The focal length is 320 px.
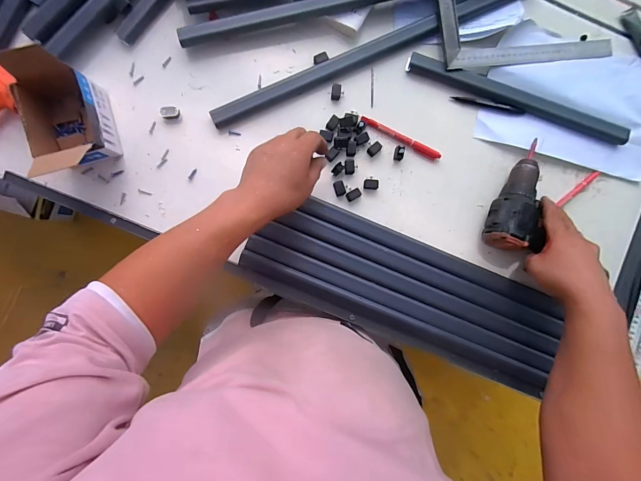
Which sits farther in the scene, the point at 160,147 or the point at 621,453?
the point at 160,147

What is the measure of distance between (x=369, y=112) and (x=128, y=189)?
39.4 centimetres

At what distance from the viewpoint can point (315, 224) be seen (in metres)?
0.50

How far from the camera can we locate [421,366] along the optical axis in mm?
1526

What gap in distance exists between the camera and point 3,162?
0.48 m

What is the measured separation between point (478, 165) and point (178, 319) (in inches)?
19.51

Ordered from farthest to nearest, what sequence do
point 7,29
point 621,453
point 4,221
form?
point 4,221, point 7,29, point 621,453

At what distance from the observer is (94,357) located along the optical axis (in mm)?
265

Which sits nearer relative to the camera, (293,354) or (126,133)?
(293,354)

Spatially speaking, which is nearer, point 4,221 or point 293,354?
point 293,354

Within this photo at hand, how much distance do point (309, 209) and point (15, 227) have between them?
1.76 meters

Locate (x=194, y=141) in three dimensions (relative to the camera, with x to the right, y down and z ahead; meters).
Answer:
(-0.196, -0.154, 0.495)

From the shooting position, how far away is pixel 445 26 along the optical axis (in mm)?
490

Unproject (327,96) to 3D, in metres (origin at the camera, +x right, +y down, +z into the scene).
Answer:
(0.011, -0.229, 0.504)

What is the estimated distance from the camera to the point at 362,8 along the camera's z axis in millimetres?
494

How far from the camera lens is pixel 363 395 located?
33.9 cm

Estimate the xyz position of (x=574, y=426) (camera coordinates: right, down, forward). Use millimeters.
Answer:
(262, 191, 336)

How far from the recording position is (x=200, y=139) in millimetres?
496

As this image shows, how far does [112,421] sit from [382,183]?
432mm

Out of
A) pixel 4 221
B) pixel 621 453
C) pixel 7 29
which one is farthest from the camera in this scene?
pixel 4 221

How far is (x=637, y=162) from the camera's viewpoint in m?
0.52

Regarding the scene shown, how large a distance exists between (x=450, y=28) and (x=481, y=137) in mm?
173

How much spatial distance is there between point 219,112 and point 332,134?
17.4cm
